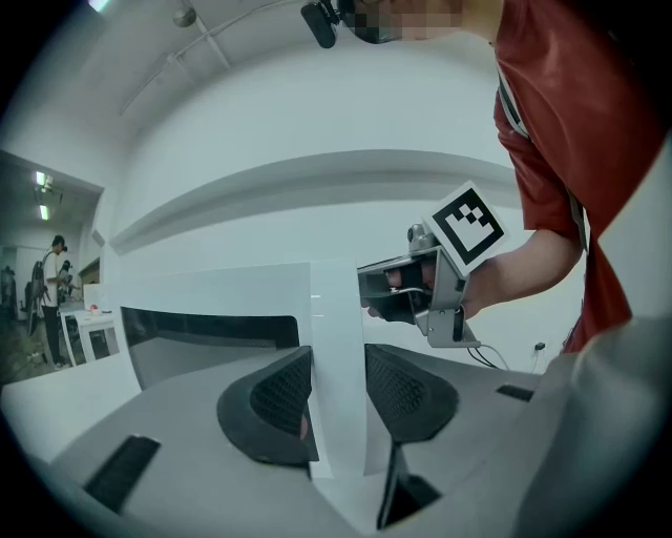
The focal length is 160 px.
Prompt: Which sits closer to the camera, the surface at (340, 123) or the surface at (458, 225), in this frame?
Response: The surface at (458, 225) sits closer.

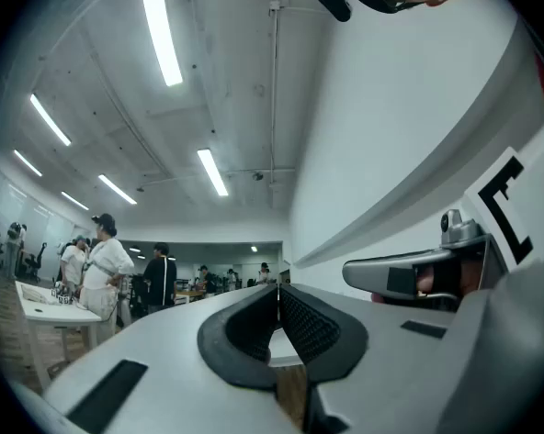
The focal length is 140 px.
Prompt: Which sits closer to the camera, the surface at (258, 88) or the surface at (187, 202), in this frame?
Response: The surface at (258, 88) sits closer.

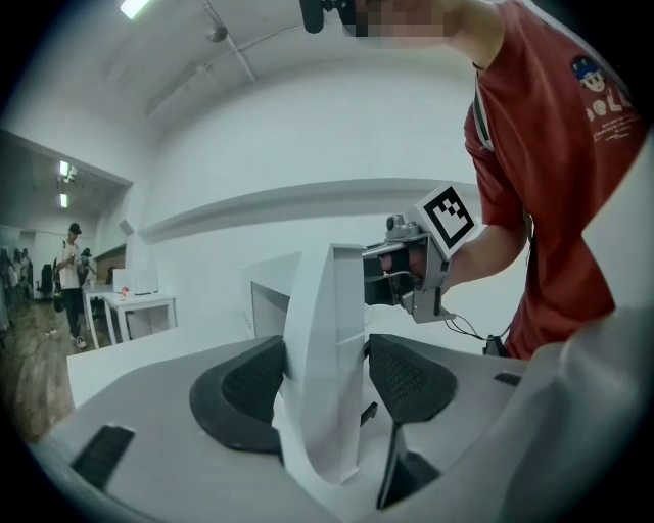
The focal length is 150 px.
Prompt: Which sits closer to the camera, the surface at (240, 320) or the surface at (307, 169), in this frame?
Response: The surface at (307, 169) sits closer.

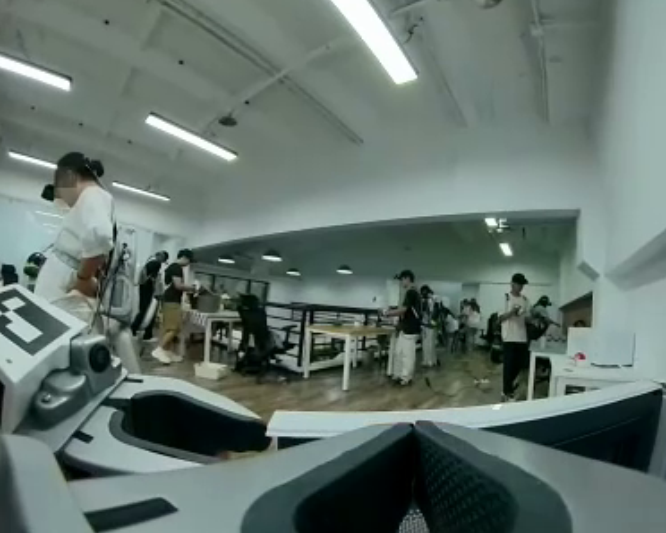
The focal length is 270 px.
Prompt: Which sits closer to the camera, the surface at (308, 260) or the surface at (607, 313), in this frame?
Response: The surface at (607, 313) sits closer.

